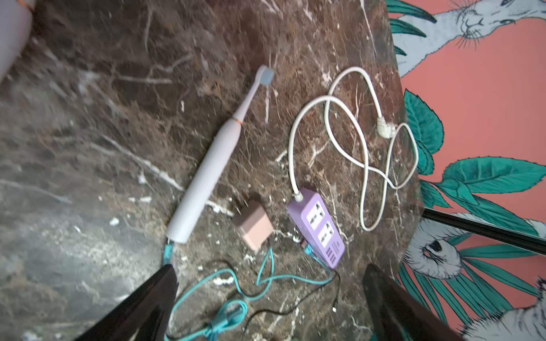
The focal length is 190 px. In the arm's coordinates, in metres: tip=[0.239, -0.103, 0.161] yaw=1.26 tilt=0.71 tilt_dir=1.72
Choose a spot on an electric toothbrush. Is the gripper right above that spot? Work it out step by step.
Electric toothbrush: at (190, 207)
Spot straight below the gripper: (190, 199)
Offset right in the picture ≈ -0.001 m
Offset up in the picture ≈ -0.008 m
Picture right, in the arm's axes = (cos(yaw), sin(yaw)) = (cos(1.26), sin(1.26)) = (0.306, 0.952)
Picture up, in the arm's axes = (-sin(yaw), cos(yaw)) = (-0.952, 0.306)
Move = offset right * picture right + offset up * picture up = -0.001 * (0.306, 0.952) + (-0.008) * (-0.952, 0.306) = (0.007, -0.003) m
Target = tip + move = (0.239, -0.103) + (0.007, -0.003) = (0.246, -0.106) m
Distance to move = sqrt(0.007^2 + (-0.003)^2) = 0.008 m
Lined up (within 0.02 m)? 0.008 < 0.02, so yes
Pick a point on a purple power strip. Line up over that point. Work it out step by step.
Purple power strip: at (310, 214)
Spot straight below the gripper: (190, 199)
Offset right in the picture ≈ 0.172 m
Offset up in the picture ≈ -0.057 m
Picture right, in the arm's axes = (cos(yaw), sin(yaw)) = (cos(1.26), sin(1.26)) = (0.306, 0.952)
Picture up, in the arm's axes = (-sin(yaw), cos(yaw)) = (-0.952, 0.306)
Move = offset right * picture right + offset up * picture up = 0.172 * (0.306, 0.952) + (-0.057) * (-0.952, 0.306) = (0.107, 0.146) m
Target = tip + move = (0.239, -0.103) + (0.107, 0.146) = (0.346, 0.043) m
Distance to move = sqrt(0.107^2 + 0.146^2) = 0.181 m
Already lined up (within 0.02 m)? 0.181 >= 0.02, so no
